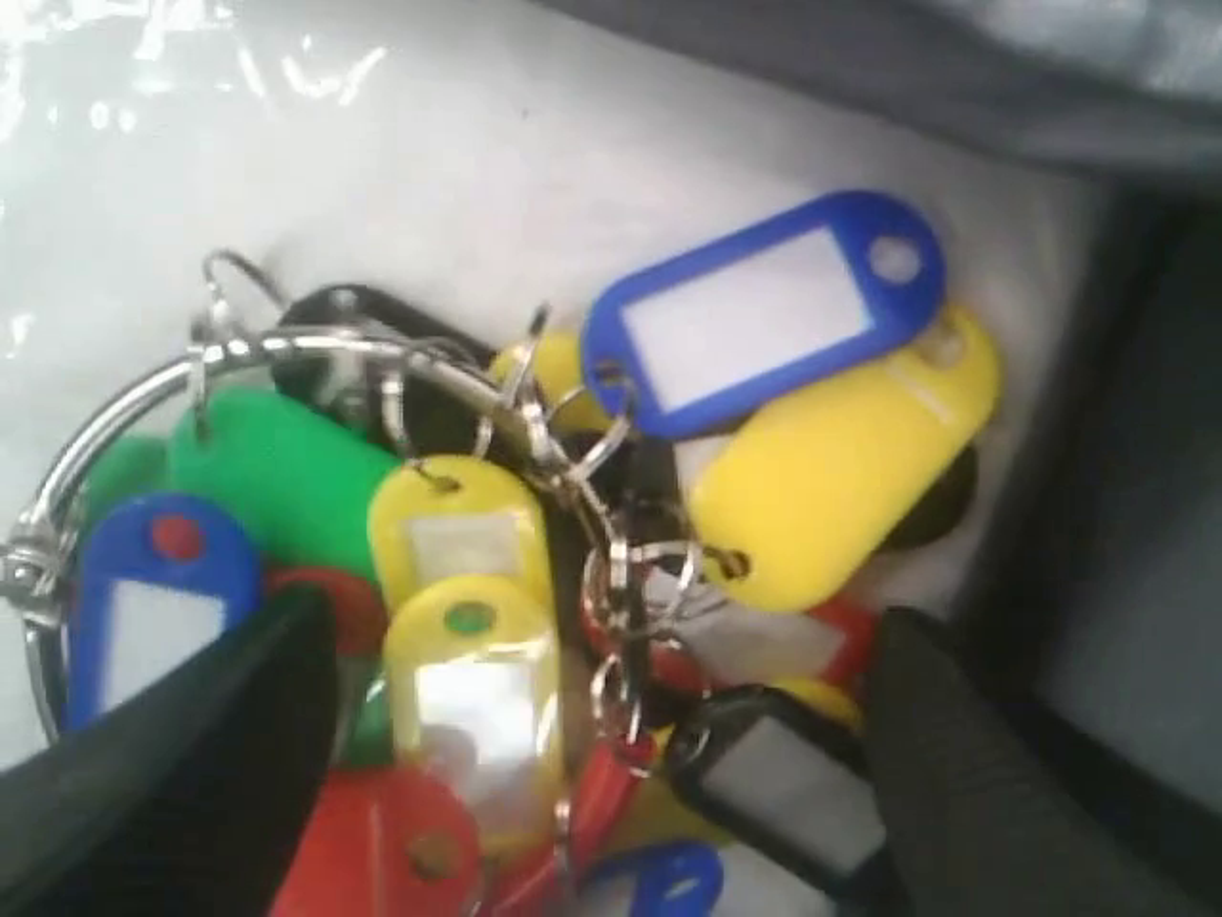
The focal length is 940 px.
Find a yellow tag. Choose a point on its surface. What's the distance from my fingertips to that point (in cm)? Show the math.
Where the fingertips would meet: pixel (605, 669), depth ≈ 12.0 cm
Yellow tag: pixel (833, 459), depth ≈ 11.0 cm
Forward = object depth - fingertip depth = 11.0 - 12.0 = -1.0 cm
Right of the fingertips ≈ 2.7 cm
Down from the fingertips ≈ -2.7 cm
Total distance = √(forward² + right² + down²) = √((-1.0)² + 2.7² + (-2.7)²) = 3.9 cm
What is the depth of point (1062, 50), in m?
0.079
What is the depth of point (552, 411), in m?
0.111
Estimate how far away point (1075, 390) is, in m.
0.124
